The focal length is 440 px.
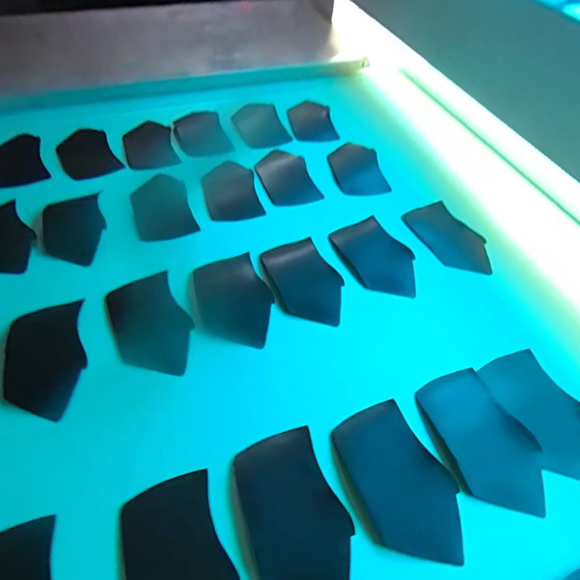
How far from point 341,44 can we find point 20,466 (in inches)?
37.88

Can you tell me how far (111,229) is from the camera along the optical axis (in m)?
0.536

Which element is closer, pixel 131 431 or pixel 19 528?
pixel 19 528

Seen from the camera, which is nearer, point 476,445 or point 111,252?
point 476,445

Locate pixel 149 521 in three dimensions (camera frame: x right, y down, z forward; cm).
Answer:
(-10.9, 17.9, 33.8)

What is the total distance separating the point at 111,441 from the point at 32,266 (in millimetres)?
245

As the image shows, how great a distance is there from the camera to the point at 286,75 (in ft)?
2.672

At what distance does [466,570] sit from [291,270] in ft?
1.076

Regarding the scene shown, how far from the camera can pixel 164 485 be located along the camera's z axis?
357 millimetres

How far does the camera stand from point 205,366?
1.423ft

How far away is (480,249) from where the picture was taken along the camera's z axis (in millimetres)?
550

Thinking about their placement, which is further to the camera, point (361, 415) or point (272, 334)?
point (272, 334)

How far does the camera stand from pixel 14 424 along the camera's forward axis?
0.385 meters

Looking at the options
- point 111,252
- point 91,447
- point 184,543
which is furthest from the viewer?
point 111,252

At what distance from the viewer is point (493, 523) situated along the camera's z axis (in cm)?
34.8

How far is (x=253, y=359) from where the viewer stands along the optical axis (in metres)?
0.441

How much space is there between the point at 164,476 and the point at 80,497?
0.066m

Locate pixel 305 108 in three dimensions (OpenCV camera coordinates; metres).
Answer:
(0.026, -0.313, 0.754)

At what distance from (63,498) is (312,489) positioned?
19.9 cm

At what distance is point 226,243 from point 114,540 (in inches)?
12.91

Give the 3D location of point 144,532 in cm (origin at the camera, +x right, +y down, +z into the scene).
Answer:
(-11.1, 18.5, 33.3)

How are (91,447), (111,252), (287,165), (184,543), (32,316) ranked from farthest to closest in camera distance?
(287,165)
(111,252)
(32,316)
(91,447)
(184,543)

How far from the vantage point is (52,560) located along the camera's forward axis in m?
0.319
